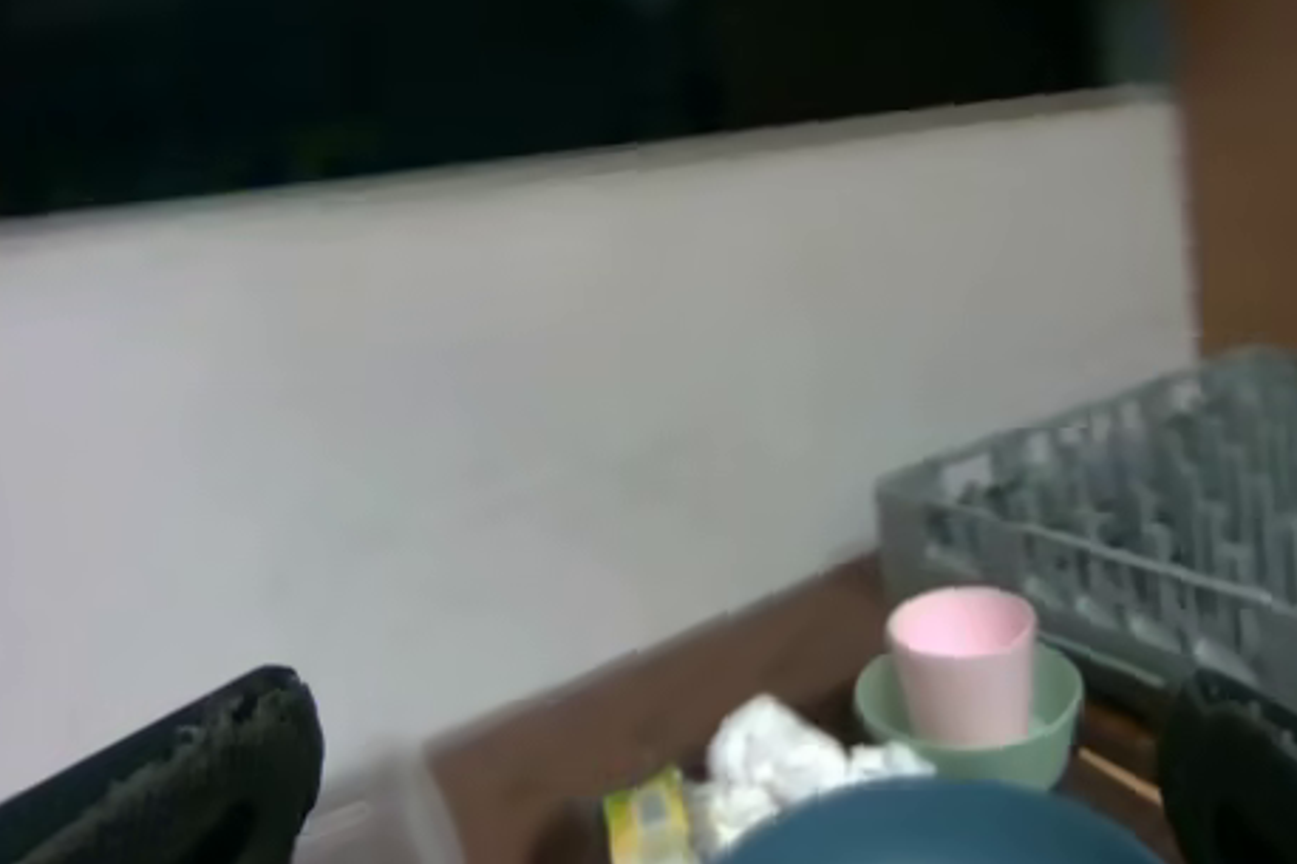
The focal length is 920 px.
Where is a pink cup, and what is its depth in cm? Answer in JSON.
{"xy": [958, 630], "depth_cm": 50.9}
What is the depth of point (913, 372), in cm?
85.3
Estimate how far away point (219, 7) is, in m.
0.554
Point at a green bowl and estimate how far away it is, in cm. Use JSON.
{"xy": [1026, 763], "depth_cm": 45.3}
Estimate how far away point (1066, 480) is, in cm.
80.2
